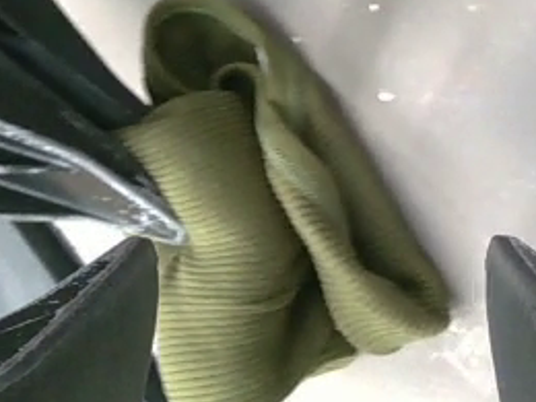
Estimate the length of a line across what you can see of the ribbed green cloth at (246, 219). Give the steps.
Real size ≈ 10.2 cm
Edge pixels: (149, 15), (318, 371)
Size in the image = sqrt((318 - 149)^2 + (371 - 15)^2) = 394 px
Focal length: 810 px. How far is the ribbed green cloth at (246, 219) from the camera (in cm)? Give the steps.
Depth = focal length * real size / size in the image = 810 * 10.2 / 394 = 21.0 cm
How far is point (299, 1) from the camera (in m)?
0.20
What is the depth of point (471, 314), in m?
0.19
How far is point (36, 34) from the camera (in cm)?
18.1
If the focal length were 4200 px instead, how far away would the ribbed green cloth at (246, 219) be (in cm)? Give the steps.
Depth = focal length * real size / size in the image = 4200 * 10.2 / 394 = 108.7 cm
